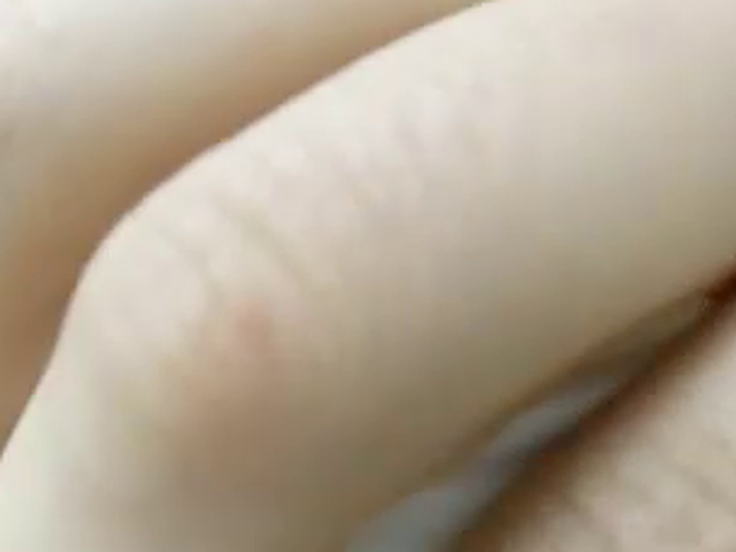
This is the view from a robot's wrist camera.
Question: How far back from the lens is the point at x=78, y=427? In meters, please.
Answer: 0.049 meters

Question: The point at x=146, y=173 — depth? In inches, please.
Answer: 2.3 inches

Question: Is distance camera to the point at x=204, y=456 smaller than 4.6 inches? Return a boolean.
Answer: True

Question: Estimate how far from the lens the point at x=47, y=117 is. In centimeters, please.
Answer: 5.7 centimeters

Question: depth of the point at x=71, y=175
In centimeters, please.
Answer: 5.8 centimeters

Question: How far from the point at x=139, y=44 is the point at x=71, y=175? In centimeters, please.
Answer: 1.0 centimeters

